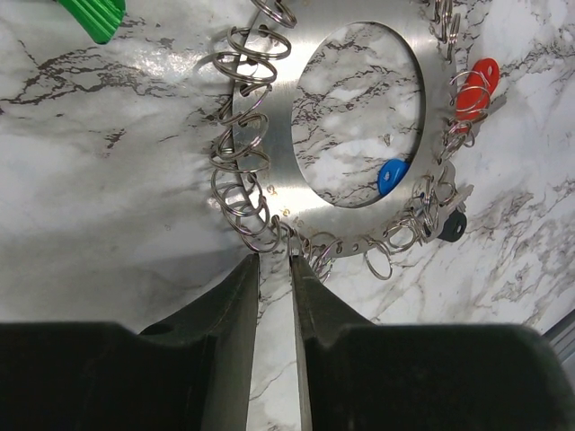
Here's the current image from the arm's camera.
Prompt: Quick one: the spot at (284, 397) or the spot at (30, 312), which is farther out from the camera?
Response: spot at (284, 397)

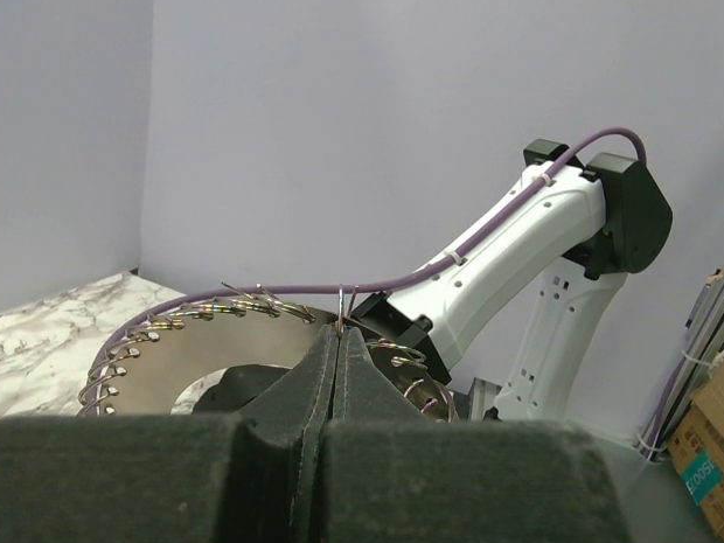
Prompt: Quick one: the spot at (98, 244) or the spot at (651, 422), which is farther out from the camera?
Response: spot at (98, 244)

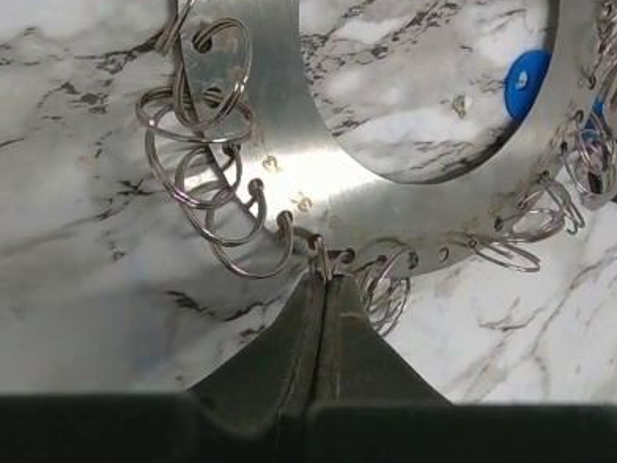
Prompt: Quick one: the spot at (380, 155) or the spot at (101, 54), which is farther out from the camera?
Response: spot at (380, 155)

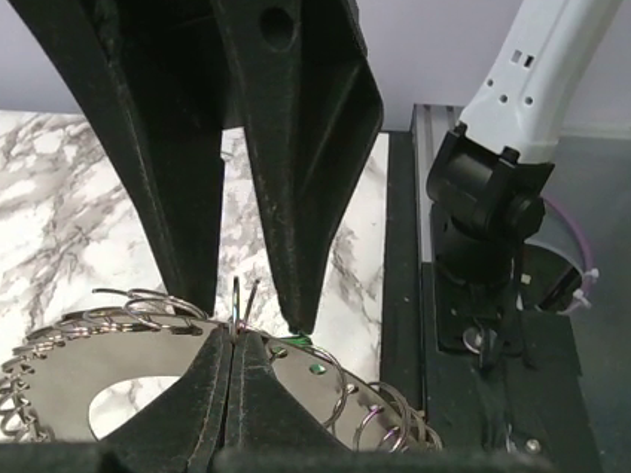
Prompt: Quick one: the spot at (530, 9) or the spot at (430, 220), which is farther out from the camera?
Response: spot at (430, 220)

